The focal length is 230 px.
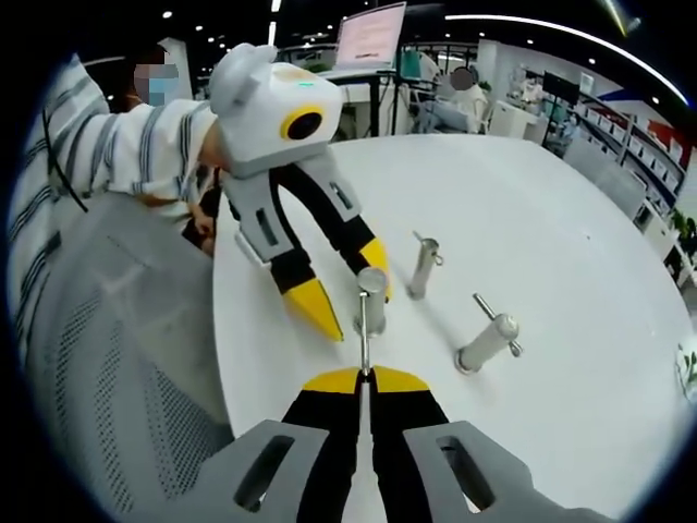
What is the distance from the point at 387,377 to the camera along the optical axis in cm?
10.0

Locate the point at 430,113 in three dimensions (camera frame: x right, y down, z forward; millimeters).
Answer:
(644, -1382, 1690)

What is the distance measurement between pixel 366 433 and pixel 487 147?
0.697 m

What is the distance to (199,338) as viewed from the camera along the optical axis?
0.180 meters

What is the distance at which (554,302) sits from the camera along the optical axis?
0.642 ft

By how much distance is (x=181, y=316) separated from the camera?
173 millimetres

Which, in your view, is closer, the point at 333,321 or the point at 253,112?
the point at 253,112

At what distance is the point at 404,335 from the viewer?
0.185 meters

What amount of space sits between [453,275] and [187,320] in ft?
0.899

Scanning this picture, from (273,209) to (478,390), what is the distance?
201mm

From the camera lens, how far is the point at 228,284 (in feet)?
0.720

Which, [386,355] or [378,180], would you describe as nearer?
[386,355]

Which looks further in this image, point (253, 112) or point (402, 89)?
point (402, 89)

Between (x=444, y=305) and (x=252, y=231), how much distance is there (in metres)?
0.171

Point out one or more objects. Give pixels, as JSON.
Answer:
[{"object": "cotter pin", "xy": [364, 338]}]

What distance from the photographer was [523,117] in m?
2.070

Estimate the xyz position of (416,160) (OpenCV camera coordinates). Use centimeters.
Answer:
(11.2, -20.9, 41.2)

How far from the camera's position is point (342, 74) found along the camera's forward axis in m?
0.416
